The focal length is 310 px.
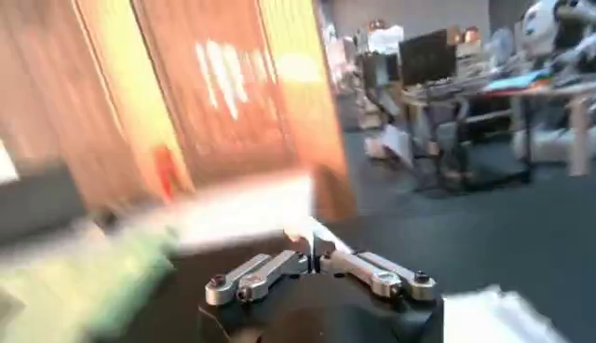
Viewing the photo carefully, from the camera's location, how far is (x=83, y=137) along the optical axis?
158.2 centimetres

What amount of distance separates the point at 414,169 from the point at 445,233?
9.782 feet

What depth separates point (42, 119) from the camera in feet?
4.968

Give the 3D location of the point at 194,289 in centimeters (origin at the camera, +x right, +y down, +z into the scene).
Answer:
(-18.5, 21.4, 55.8)

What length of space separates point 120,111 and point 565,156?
335.8cm

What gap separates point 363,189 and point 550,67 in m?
1.825

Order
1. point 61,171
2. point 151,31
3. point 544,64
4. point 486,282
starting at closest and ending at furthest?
point 486,282 < point 61,171 < point 151,31 < point 544,64

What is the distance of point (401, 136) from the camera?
11.388 feet

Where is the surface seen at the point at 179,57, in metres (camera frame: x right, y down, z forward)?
(-0.495, -0.486, 1.302)

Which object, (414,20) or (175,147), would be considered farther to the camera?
(414,20)

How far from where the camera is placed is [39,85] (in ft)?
4.894

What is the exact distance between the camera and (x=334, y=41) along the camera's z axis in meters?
7.036

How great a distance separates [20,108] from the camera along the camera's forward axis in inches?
58.08

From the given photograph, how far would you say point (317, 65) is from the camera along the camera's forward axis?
3.299ft

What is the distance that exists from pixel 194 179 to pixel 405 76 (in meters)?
1.736

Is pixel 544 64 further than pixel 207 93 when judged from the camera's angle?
Yes

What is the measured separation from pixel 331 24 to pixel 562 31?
5.114 m

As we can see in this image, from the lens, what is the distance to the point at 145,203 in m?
1.247

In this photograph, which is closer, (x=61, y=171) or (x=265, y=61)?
(x=61, y=171)

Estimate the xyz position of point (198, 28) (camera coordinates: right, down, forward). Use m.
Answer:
(-0.407, -0.601, 1.285)

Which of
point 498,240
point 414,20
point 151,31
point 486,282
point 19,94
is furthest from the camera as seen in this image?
point 414,20

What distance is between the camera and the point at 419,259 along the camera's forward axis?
1.588 ft

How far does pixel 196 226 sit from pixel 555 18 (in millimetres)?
3185
